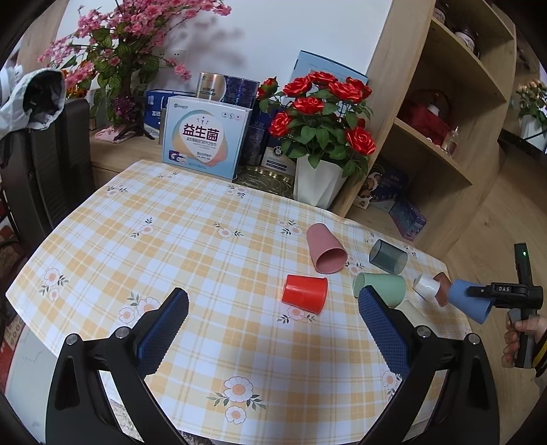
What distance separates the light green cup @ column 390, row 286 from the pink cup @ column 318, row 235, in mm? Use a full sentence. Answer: The Euclidean distance from the light green cup @ column 390, row 286 to the pink cup @ column 318, row 235 measures 194 millimeters.
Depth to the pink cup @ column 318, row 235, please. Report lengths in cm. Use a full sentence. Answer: The range from the camera to the pink cup @ column 318, row 235 is 45.0 centimeters.
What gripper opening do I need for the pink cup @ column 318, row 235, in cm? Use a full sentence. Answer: In reality, the pink cup @ column 318, row 235 is 6.6 centimeters wide.
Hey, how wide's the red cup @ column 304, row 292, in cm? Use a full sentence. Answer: A gripper closing on the red cup @ column 304, row 292 needs an opening of about 6.8 centimeters.
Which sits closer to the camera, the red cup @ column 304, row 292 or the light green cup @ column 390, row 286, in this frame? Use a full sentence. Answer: Of the two, the red cup @ column 304, row 292 and the light green cup @ column 390, row 286, the one nearest the camera is the red cup.
